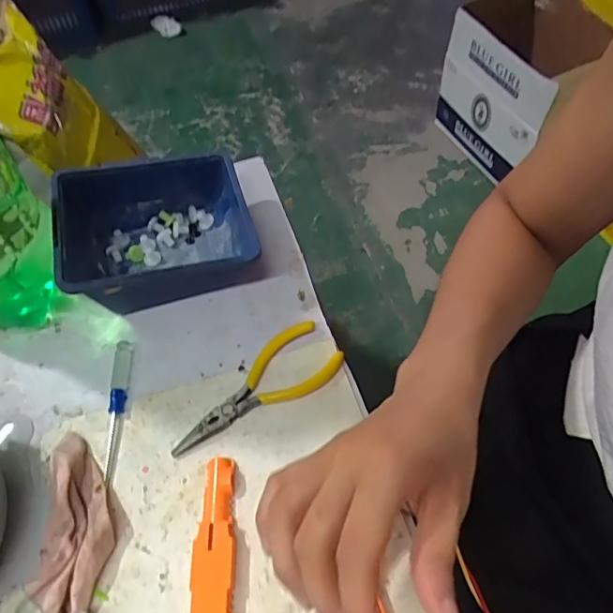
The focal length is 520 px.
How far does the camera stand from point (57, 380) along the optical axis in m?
0.379

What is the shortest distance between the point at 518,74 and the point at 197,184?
91.6cm

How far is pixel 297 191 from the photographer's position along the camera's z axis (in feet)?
4.488

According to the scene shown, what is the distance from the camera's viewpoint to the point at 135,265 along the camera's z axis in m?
0.426

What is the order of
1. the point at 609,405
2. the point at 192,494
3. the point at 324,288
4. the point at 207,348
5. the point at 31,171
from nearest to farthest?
the point at 609,405 → the point at 192,494 → the point at 207,348 → the point at 31,171 → the point at 324,288

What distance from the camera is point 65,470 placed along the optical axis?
32.3cm

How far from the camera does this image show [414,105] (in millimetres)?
1441

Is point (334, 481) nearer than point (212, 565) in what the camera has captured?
Yes

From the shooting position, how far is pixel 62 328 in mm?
404

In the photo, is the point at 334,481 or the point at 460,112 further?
the point at 460,112

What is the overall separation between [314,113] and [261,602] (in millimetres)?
1336

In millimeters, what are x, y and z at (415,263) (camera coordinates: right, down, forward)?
(254, -99, 1218)

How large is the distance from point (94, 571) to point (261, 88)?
1386 mm

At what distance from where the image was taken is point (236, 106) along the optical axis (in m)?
1.438

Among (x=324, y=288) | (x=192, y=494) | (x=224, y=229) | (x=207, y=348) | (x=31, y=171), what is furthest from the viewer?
(x=324, y=288)

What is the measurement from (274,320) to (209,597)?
0.622 feet

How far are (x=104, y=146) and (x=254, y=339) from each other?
0.334 metres

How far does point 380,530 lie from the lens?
21.6cm

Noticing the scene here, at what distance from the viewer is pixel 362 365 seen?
3.627 feet

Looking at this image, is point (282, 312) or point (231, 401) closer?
point (231, 401)

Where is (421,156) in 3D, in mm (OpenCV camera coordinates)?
(303, -394, 1380)

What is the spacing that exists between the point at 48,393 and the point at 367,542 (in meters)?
0.265

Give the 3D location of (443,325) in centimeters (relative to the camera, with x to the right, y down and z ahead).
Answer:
(8.5, 1.2, 32.5)
